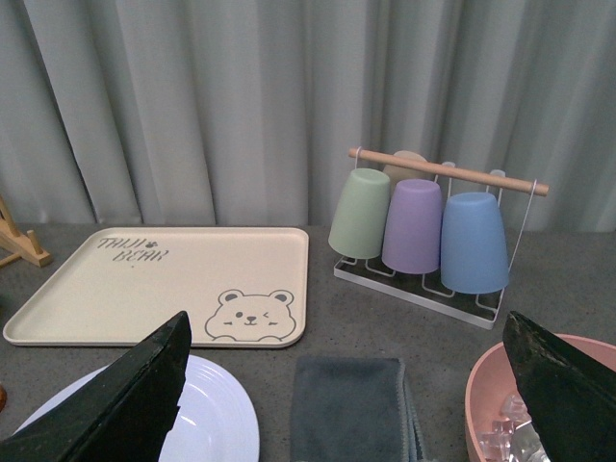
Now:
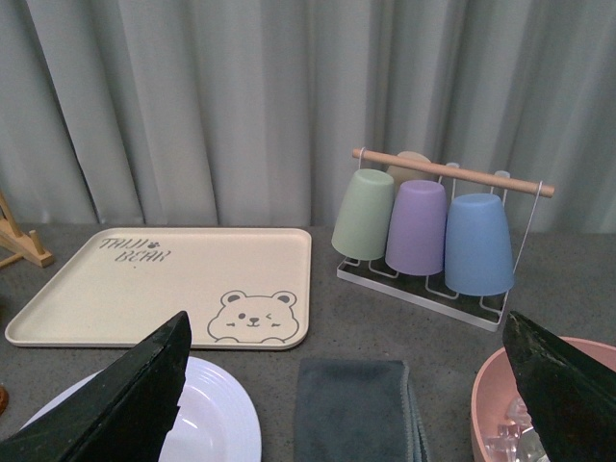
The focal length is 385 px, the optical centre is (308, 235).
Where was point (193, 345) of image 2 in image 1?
[192, 344]
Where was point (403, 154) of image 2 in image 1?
[399, 153]
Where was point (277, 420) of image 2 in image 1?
[274, 417]
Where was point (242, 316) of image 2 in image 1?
[239, 314]
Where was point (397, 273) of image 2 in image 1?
[393, 272]
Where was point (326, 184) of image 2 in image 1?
[324, 183]
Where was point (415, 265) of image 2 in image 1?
[411, 263]
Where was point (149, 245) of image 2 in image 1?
[147, 245]
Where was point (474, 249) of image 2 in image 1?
[470, 248]
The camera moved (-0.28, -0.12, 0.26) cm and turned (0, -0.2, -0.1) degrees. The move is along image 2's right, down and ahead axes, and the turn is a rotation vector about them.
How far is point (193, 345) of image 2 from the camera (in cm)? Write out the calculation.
Match in image 1: (192, 344)
Lens distortion: small
Without the rotation = (192, 344) rotated by (0, 0.2, 0.1) degrees = (193, 344)
Parallax in y = 344 - 345 = -1 px, too small to triangulate
Depth by eye ≈ 45.3 cm
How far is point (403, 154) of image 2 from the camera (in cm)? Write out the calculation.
Match in image 1: (399, 153)
Lens distortion: small
Without the rotation = (399, 153) rotated by (0, 0.2, 0.1) degrees = (401, 153)
Parallax in x = 401 - 403 = -2 px, too small to triangulate
Depth by eye ≈ 57.5 cm
